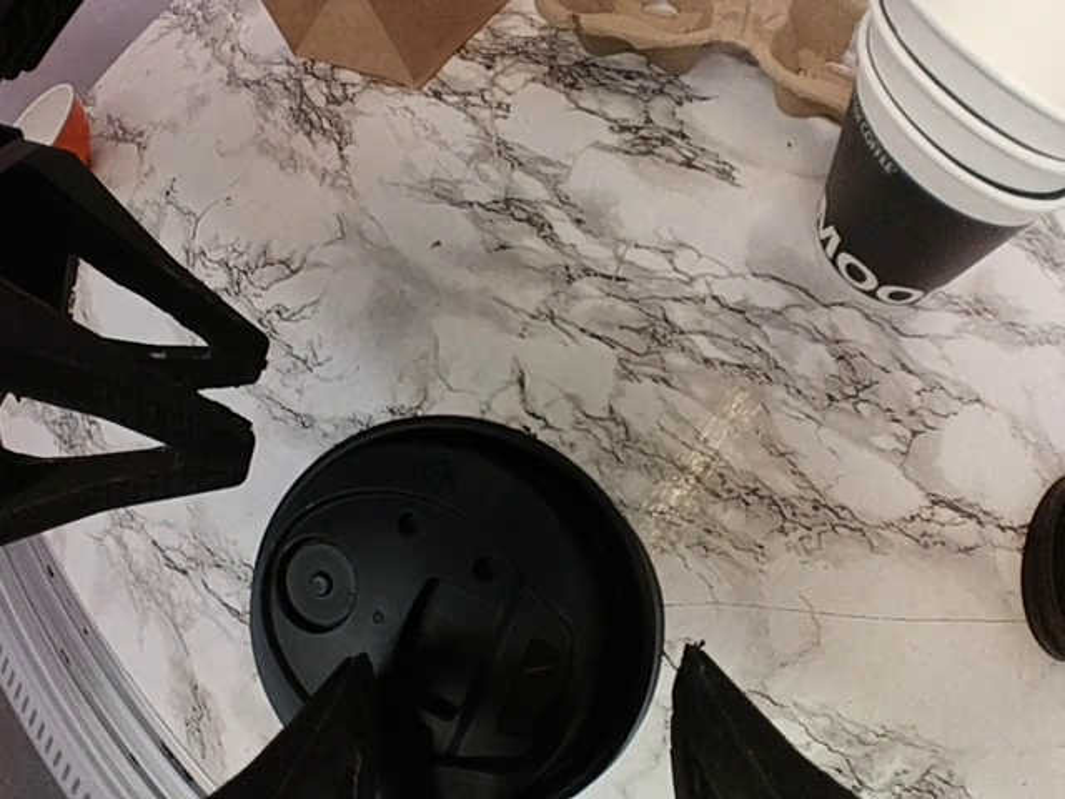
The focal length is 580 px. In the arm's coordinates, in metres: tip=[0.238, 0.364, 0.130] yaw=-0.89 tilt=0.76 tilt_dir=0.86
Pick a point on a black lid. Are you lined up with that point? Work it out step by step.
Black lid: at (441, 548)
Where the gripper would land, going straight down: (525, 685)
Error right in the image: about -0.015 m
Error up in the image: about 0.025 m
Image right, in the arm's axes = (cos(yaw), sin(yaw)) = (cos(-0.89), sin(-0.89)) = (0.629, -0.777)
Image up, in the arm's axes = (-sin(yaw), cos(yaw)) = (0.777, 0.629)
Move = error right * image right + error up * image up = -0.015 * (0.629, -0.777) + 0.025 * (0.777, 0.629) = (0.010, 0.027) m
New position = tip + move = (0.238, 0.364) + (0.010, 0.027) = (0.248, 0.391) m
Length of the move = sqrt(0.010^2 + 0.027^2) = 0.029 m
Lined up (within 0.02 m)? 0.029 >= 0.02, so no
